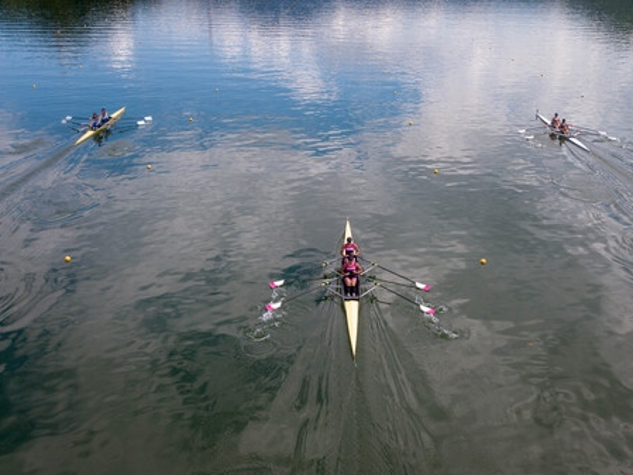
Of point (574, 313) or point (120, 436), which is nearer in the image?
point (120, 436)

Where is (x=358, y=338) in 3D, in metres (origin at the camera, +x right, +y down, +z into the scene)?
(1.78, 4.21, 19.90)

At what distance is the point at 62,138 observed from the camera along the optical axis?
142 ft

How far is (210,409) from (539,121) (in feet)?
153

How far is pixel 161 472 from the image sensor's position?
50.5 ft

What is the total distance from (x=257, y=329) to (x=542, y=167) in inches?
1151

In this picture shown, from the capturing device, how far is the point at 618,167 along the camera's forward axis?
36.8 metres

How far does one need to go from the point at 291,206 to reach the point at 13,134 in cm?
2818

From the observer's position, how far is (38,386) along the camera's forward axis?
1860cm

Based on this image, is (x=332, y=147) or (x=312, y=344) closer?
(x=312, y=344)

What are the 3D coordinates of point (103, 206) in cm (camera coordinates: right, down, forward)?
(-1397, -204, 3246)

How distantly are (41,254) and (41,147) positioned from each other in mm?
18441

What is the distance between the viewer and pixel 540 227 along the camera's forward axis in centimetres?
2948

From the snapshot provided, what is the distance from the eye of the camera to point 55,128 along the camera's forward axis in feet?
150

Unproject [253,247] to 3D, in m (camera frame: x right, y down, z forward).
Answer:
(-3.61, 0.57, 27.90)

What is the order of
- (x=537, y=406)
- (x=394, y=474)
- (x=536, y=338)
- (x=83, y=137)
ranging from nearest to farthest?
(x=394, y=474), (x=537, y=406), (x=536, y=338), (x=83, y=137)

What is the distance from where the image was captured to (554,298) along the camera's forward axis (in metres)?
23.1

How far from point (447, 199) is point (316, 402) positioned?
2077 centimetres

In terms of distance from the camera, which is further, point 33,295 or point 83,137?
point 83,137

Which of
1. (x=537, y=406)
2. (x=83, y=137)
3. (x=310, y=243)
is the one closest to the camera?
(x=537, y=406)

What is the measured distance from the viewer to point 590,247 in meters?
27.0

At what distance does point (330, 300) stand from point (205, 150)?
2485 centimetres

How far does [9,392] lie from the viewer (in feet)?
60.0
